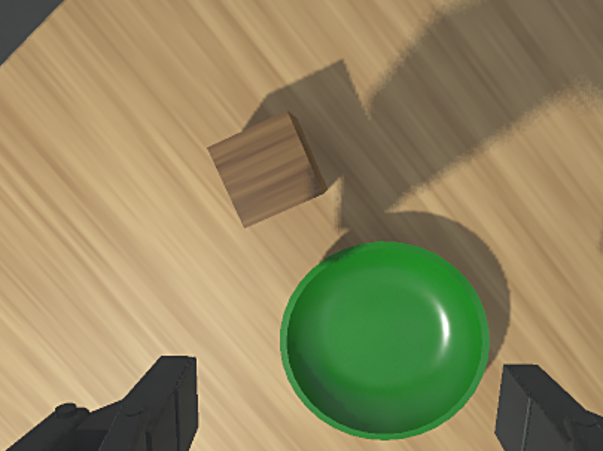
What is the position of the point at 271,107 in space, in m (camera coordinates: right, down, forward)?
(-0.012, -0.049, 0.229)

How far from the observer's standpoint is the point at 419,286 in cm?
22.6

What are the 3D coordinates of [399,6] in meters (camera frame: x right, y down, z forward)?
(0.040, -0.087, 0.219)

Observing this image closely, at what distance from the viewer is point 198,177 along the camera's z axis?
0.772 feet

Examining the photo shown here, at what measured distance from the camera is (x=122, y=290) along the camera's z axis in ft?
0.805

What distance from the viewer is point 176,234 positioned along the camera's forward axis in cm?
23.9

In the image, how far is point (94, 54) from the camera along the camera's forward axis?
0.768ft

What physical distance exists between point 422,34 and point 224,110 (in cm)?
8.7

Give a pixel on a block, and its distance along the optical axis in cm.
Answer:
(268, 168), 19.9 cm

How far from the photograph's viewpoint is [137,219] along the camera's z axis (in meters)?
0.241

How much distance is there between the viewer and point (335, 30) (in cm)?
22.2

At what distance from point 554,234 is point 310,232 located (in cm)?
10.4

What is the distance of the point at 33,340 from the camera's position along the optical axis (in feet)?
0.830

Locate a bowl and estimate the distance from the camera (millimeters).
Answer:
(384, 341), 231 millimeters
